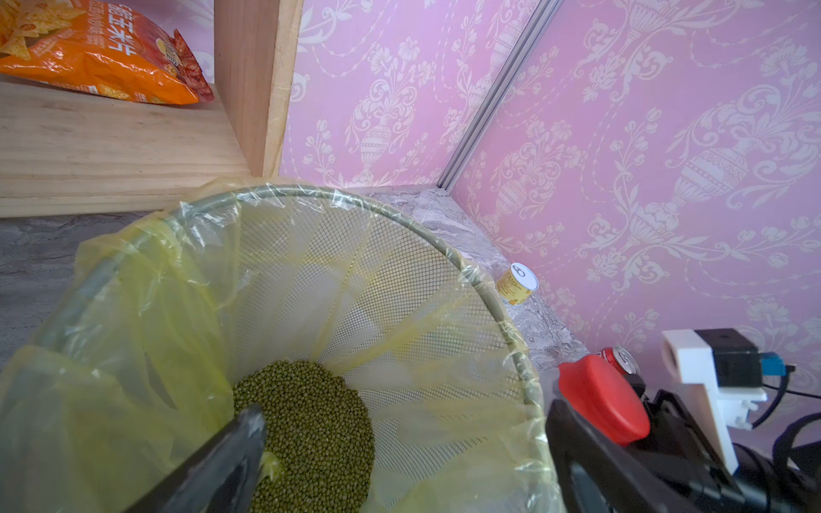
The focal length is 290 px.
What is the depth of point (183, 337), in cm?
17.6
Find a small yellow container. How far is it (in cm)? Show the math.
Position in the image: (517, 284)
Opposite edges: (505, 273), (528, 296)
Span in the image = sqrt((528 - 505)**2 + (296 - 273)**2) = 33 px
True span ~ 7.1 cm
Distance from the camera = focal length * true span / span in the image = 290 * 7.1 / 33 = 62.4 cm
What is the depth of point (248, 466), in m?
0.084
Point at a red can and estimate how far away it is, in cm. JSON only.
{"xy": [617, 355], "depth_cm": 51.5}
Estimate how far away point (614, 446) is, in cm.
7.2
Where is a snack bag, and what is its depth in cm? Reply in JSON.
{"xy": [81, 45], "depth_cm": 23.0}
